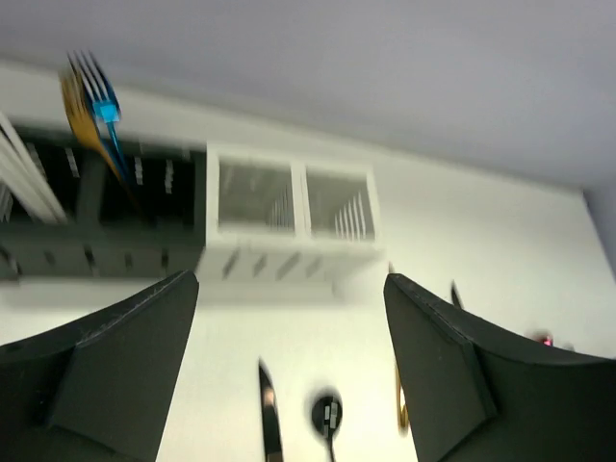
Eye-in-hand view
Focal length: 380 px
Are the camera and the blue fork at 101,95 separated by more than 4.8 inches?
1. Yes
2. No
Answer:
1. Yes
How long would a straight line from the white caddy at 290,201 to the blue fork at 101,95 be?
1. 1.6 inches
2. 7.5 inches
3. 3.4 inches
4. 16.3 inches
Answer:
2. 7.5 inches
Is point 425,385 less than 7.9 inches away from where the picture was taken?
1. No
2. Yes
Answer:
2. Yes
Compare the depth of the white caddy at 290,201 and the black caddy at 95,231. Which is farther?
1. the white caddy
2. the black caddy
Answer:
1. the white caddy
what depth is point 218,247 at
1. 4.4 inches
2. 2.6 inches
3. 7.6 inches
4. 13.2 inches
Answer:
4. 13.2 inches
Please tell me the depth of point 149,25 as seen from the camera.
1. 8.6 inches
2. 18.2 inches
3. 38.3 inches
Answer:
2. 18.2 inches
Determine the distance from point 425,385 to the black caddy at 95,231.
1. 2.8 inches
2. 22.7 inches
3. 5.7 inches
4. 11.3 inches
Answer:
4. 11.3 inches
